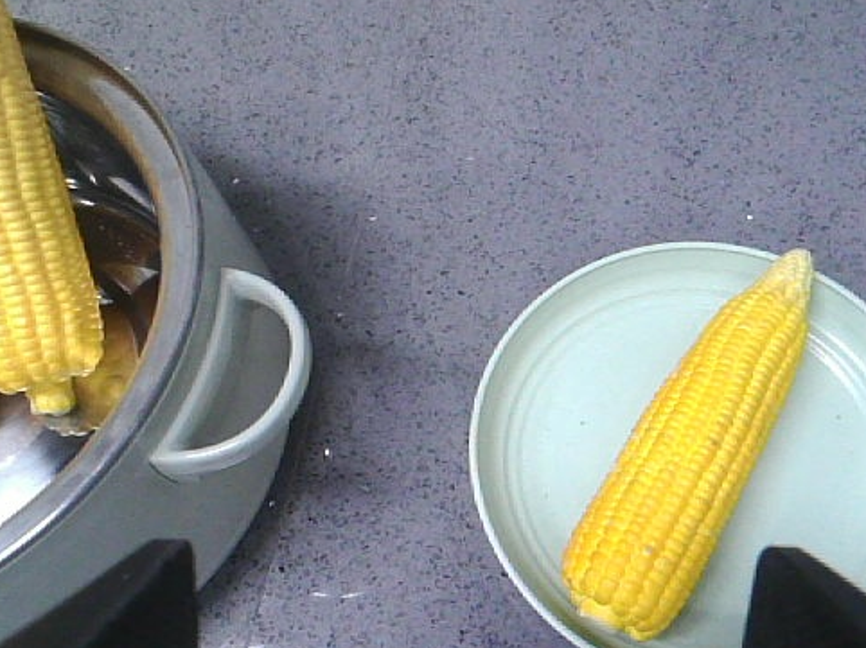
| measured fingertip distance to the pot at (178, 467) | 188 mm |
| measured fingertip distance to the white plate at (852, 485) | 307 mm |
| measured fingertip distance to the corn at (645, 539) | 226 mm |
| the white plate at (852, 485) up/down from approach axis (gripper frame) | down 106 mm |
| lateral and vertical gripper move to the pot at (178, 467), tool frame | left 94 mm and down 54 mm |
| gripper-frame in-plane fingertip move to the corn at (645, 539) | right 64 mm and down 103 mm |
